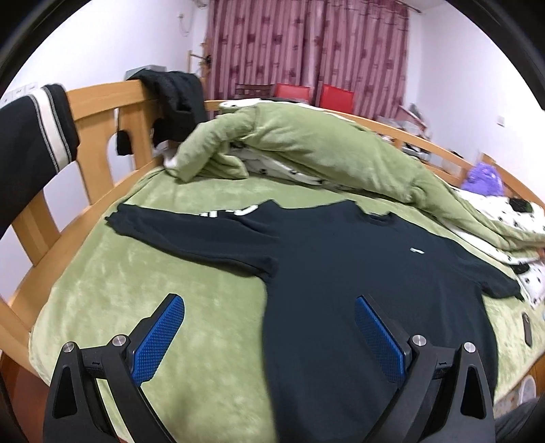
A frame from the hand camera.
front-most of point (191,227), point (207,70) ... point (191,227)
distance camera to point (283,273) (centimetres) ... 37
camera depth of point (394,77) (centimetres) ... 159
excess range of point (134,242) relative to point (219,370) (centimetres) ... 18
distance from camera to point (203,261) (centimetres) ... 41
distance point (191,227) to point (283,273) (centimetres) ... 24
